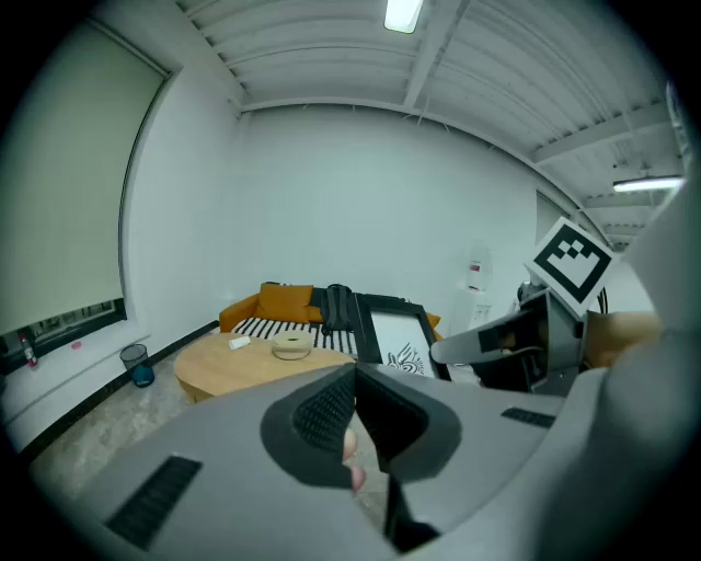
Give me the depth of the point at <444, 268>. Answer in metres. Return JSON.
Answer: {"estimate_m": 1.70}
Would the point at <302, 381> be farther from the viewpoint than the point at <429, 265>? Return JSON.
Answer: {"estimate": false}
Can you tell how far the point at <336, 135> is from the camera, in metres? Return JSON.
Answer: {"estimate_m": 1.48}
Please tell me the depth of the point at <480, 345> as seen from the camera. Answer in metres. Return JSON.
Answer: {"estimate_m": 0.12}
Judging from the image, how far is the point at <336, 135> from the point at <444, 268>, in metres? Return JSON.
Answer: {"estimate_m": 1.92}
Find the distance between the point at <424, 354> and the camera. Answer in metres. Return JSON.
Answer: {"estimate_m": 0.17}
